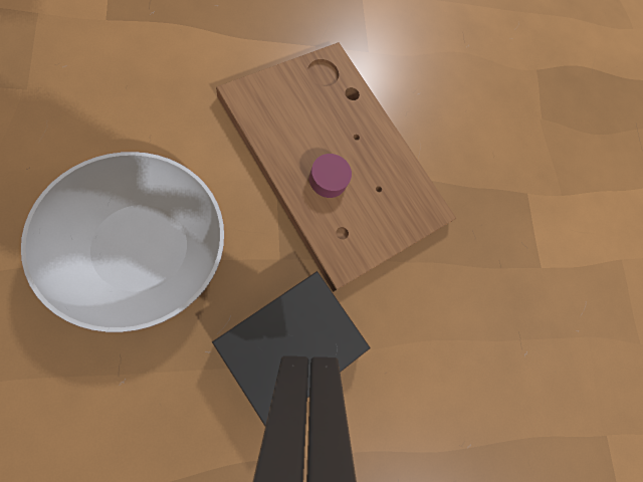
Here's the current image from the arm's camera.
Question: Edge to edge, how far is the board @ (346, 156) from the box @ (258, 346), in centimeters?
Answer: 0.6

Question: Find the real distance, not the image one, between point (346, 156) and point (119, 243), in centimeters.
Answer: 15.5

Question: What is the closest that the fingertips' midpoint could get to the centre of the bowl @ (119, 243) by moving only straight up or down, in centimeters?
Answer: 11.9

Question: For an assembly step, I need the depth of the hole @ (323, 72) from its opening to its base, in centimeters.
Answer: 0.3

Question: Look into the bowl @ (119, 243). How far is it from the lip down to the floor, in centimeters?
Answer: 2.3

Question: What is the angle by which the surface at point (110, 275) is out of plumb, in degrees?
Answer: 90

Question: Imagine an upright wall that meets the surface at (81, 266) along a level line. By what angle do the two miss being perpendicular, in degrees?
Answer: 28

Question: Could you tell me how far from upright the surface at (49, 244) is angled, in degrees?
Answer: 43

